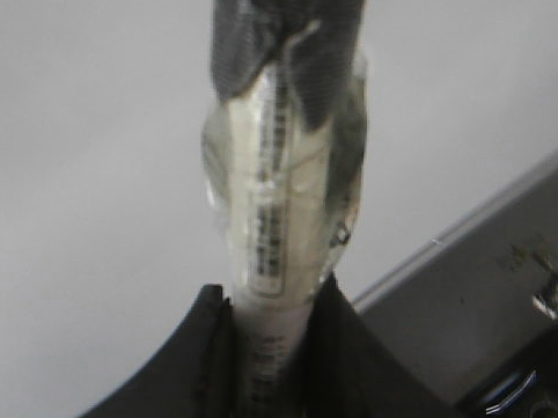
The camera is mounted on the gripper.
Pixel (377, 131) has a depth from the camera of 33.3 cm.
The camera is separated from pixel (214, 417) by 8.6 cm.
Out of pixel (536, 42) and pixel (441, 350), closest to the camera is pixel (536, 42).
